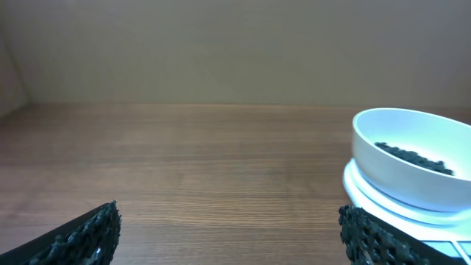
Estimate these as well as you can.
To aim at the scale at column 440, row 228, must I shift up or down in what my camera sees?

down

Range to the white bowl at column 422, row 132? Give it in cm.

35.2 cm

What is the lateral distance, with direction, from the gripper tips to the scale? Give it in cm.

right 23.1 cm

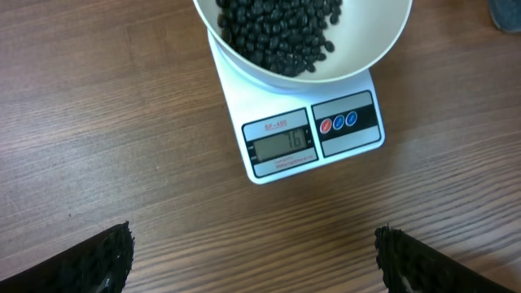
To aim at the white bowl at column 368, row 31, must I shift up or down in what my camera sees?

up

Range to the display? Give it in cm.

26.3 cm

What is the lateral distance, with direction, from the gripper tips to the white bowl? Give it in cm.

right 9.3 cm

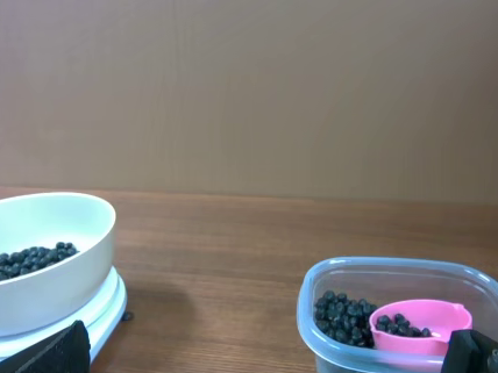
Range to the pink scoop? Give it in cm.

31.1 cm

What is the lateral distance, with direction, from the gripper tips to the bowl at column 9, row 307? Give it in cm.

left 19.0 cm

